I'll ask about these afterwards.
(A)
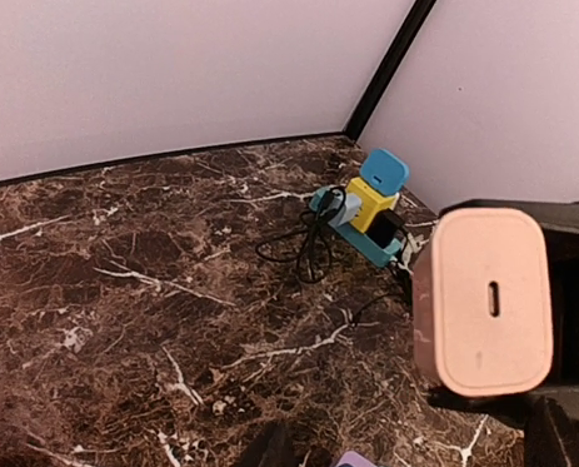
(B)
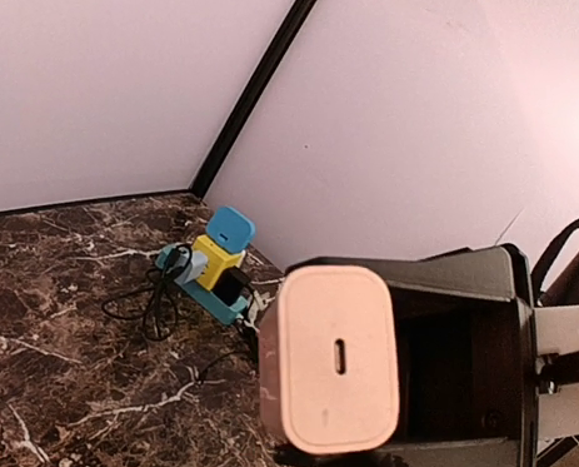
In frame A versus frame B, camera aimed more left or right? left
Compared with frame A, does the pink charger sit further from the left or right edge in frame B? right
